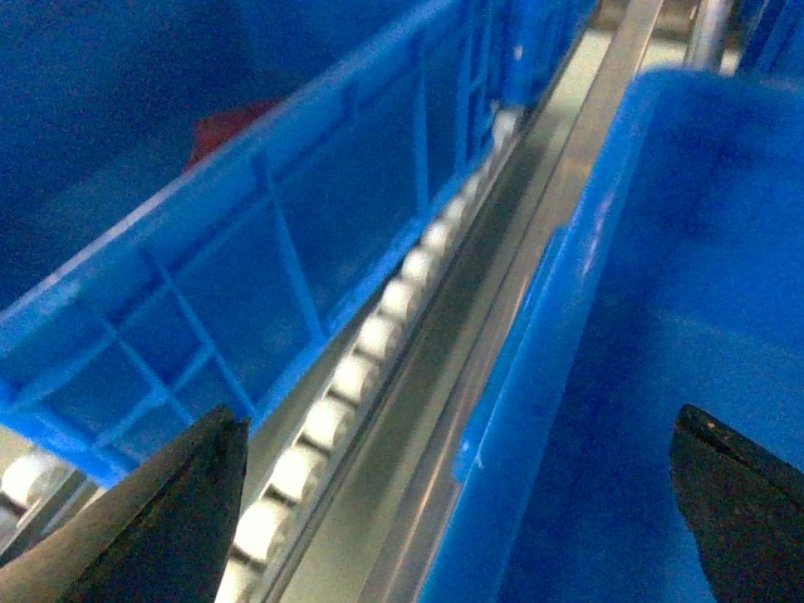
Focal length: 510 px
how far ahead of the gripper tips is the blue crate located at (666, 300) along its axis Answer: 21.1 centimetres
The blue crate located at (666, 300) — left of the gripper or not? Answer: no
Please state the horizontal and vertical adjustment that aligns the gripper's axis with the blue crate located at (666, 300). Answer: 15.9 centimetres to the right; 9.1 centimetres down
